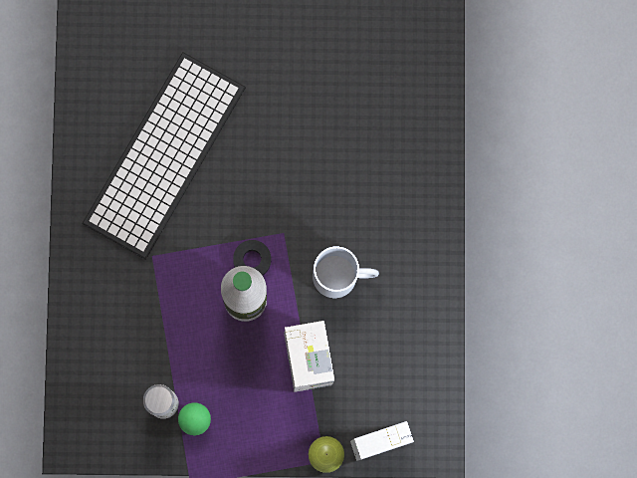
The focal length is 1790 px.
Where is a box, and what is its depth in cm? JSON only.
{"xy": [381, 440], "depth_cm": 298.6}
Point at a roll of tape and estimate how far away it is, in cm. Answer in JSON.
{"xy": [256, 248], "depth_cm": 316.8}
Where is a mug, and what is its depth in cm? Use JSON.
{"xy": [338, 272], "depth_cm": 318.2}
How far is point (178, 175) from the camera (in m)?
3.186
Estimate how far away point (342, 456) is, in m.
3.099
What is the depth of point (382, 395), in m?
3.158
